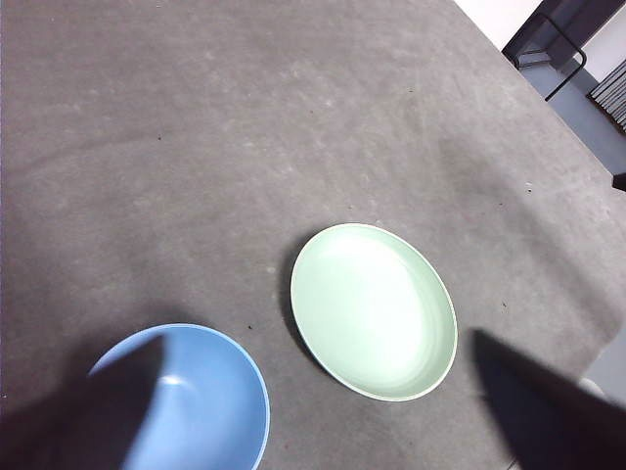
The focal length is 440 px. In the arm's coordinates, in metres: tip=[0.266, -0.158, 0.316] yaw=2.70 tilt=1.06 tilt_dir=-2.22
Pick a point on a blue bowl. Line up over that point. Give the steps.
Blue bowl: pixel (207, 416)
Going straight down, the gripper lands: below the image
Error right in the image ≈ 0.003 m
Error up in the image ≈ 0.058 m
Image right, in the arm's axes = (cos(yaw), sin(yaw)) = (cos(2.70), sin(2.70)) = (-0.904, 0.427)
Image up, in the arm's axes = (-sin(yaw), cos(yaw)) = (-0.427, -0.904)
Move = error right × image right + error up × image up = 0.003 × (-0.904, 0.427) + 0.058 × (-0.427, -0.904) = (-0.027, -0.051) m
New position = tip + move = (0.266, -0.158) + (-0.027, -0.051) = (0.239, -0.209) m
Length of the move = √((-0.027)² + (-0.051)²) = 0.058 m
Lined up before moving (within 0.02 m)? 0.058 ≥ 0.02, so no
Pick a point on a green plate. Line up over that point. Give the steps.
Green plate: pixel (373, 304)
Going straight down, the gripper lands: below the image
Error right in the image ≈ 0.167 m
Error up in the image ≈ 0.195 m
Image right, in the arm's axes = (cos(yaw), sin(yaw)) = (cos(2.70), sin(2.70)) = (-0.904, 0.427)
Image up, in the arm's axes = (-sin(yaw), cos(yaw)) = (-0.427, -0.904)
Move = error right × image right + error up × image up = 0.167 × (-0.904, 0.427) + 0.195 × (-0.427, -0.904) = (-0.234, -0.105) m
New position = tip + move = (0.266, -0.158) + (-0.234, -0.105) = (0.032, -0.263) m
Length of the move = √((-0.234)² + (-0.105)²) = 0.256 m
Lined up before moving (within 0.02 m)? 0.256 ≥ 0.02, so no
